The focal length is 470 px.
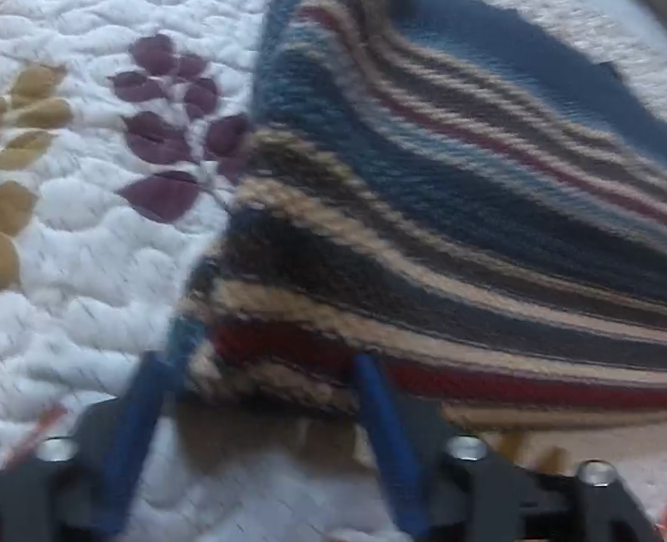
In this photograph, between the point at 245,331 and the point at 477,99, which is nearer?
the point at 245,331

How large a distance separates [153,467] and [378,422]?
0.07 meters

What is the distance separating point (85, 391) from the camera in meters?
0.12

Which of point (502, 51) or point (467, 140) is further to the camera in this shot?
point (502, 51)

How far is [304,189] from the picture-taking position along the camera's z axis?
135mm

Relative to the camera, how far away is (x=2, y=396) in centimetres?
10.8

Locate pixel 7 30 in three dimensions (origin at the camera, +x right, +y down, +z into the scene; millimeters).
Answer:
(-140, -106, 146)

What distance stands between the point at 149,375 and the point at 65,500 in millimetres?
41

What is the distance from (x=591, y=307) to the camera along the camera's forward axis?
0.686ft

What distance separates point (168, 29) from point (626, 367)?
0.29 meters

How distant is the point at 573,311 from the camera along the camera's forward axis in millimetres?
202

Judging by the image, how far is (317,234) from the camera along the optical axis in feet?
0.45

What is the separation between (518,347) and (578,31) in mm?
397

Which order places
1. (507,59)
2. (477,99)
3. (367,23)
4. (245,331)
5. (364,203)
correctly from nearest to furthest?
(245,331) < (364,203) < (367,23) < (477,99) < (507,59)

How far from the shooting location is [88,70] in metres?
0.16

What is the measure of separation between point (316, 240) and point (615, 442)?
205mm

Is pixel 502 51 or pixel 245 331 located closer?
pixel 245 331

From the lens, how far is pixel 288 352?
0.431ft

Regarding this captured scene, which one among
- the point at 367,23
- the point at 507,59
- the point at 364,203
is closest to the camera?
the point at 364,203

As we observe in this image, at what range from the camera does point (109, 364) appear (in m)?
0.13

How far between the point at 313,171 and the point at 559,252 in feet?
0.44

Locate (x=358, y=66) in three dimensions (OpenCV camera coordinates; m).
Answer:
(0.012, -0.082, 0.175)

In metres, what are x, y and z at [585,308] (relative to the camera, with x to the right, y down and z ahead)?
(0.126, 0.020, 0.207)
